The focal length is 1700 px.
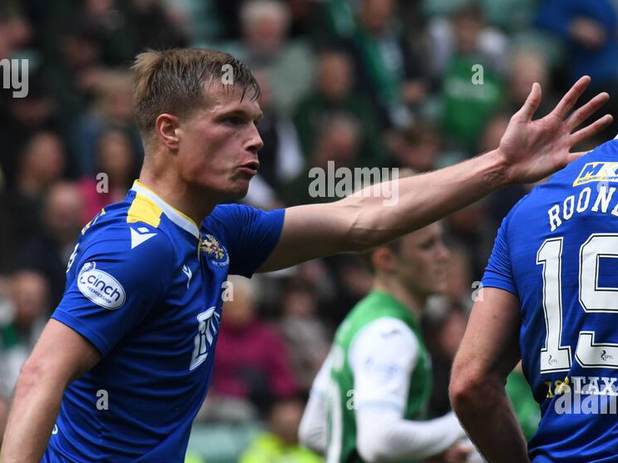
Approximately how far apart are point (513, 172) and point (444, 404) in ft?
16.4

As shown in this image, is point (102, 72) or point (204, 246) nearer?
point (204, 246)

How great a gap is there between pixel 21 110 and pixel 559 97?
4252 mm

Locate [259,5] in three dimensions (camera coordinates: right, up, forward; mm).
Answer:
(-376, 1727, 13013)

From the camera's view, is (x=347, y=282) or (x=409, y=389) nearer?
(x=409, y=389)

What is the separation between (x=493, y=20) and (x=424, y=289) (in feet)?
26.5

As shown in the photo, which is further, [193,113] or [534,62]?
[534,62]

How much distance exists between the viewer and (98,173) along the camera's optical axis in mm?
11649

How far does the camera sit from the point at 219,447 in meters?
10.6

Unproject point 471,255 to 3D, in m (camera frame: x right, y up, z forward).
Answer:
(1.15, -0.17, 11.98)

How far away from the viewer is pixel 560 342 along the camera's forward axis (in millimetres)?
4898

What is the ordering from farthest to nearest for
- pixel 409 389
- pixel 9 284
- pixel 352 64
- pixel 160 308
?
pixel 352 64 → pixel 9 284 → pixel 409 389 → pixel 160 308

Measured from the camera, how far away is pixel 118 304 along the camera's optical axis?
4837 mm

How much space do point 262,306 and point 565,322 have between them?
693 centimetres

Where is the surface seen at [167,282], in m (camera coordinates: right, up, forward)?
(-0.41, -0.15, 4.98)

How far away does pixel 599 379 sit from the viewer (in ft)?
15.8

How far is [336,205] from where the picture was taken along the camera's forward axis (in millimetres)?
5589

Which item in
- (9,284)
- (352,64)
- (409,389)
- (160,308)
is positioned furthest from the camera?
(352,64)

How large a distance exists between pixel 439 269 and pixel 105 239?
7.24 ft

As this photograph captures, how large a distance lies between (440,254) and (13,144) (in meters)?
5.96

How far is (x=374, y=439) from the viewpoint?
636 centimetres

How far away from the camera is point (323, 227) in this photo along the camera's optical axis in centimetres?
553

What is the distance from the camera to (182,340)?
5041 mm
